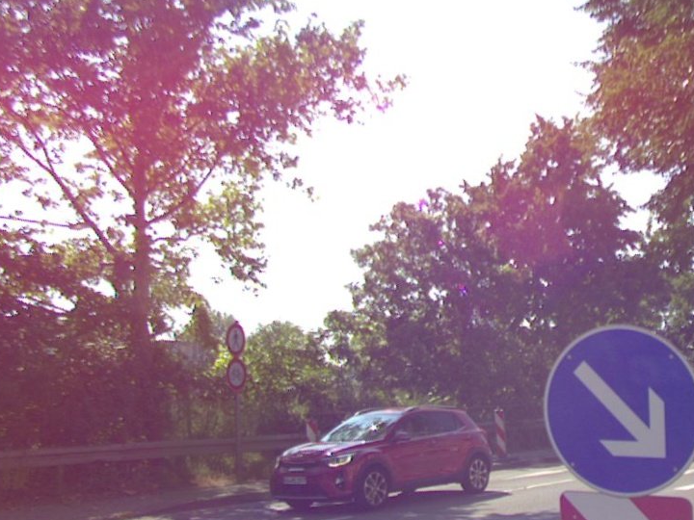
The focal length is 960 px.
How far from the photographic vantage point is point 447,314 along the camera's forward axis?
28.7 m

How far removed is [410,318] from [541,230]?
5.09 meters

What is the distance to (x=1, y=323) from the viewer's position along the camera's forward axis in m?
19.3

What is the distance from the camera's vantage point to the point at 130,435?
19467 millimetres

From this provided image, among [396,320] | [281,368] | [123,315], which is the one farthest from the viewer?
[396,320]

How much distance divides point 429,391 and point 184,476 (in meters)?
10.7

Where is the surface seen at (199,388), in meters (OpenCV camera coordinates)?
(-2.94, 2.58, 20.11)

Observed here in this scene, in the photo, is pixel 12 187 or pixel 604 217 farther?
pixel 604 217

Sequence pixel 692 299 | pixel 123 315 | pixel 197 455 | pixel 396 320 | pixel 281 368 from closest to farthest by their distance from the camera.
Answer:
1. pixel 197 455
2. pixel 123 315
3. pixel 281 368
4. pixel 396 320
5. pixel 692 299

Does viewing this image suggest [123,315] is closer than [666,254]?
Yes

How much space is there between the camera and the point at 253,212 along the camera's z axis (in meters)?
24.8

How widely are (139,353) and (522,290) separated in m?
13.4

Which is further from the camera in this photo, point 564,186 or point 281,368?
point 564,186

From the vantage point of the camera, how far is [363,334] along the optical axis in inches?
1027

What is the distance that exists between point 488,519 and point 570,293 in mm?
17654

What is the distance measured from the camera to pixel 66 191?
22.8m

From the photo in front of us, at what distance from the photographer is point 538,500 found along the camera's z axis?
15.0 metres

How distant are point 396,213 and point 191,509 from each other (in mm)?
16712

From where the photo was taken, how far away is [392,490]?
14.5 metres

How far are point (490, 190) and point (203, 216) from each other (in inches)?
504

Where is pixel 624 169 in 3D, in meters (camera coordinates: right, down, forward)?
(5.15, -1.64, 17.55)

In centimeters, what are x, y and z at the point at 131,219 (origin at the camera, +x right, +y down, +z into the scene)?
(-449, -79, 2177)

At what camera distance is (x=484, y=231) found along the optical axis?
31.0 metres
